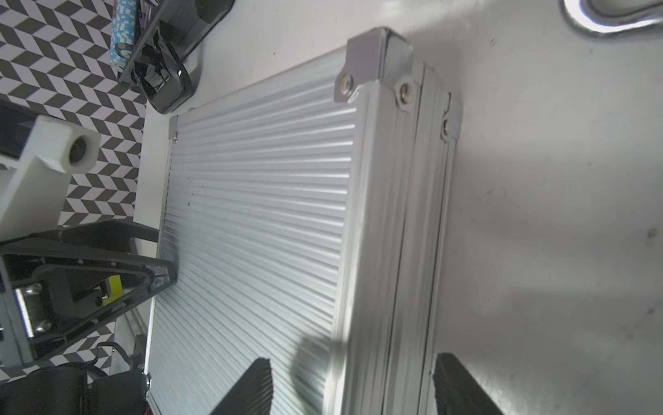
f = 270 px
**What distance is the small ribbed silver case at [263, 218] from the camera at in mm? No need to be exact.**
126

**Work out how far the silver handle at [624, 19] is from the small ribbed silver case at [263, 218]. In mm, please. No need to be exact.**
146

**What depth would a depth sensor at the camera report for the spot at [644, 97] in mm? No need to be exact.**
92

